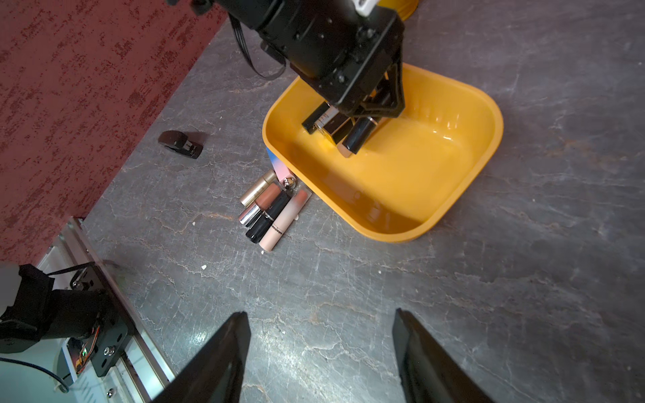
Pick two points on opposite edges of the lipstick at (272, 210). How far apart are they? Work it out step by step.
Actual size ≈ 7.6 cm
Opposite edges: (250, 240), (286, 193)
Size in the image = sqrt((286 - 250)^2 + (240 - 193)^2) = 59 px
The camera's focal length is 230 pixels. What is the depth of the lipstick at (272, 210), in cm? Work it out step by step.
Depth = focal length * actual size / size in the image = 230 * 7.6 / 59 = 29.6 cm
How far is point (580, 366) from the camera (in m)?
0.168
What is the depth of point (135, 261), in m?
0.402
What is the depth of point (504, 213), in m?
0.221
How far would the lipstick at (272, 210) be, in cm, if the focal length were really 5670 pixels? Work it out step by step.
Depth = focal length * actual size / size in the image = 5670 * 7.6 / 59 = 730.4 cm
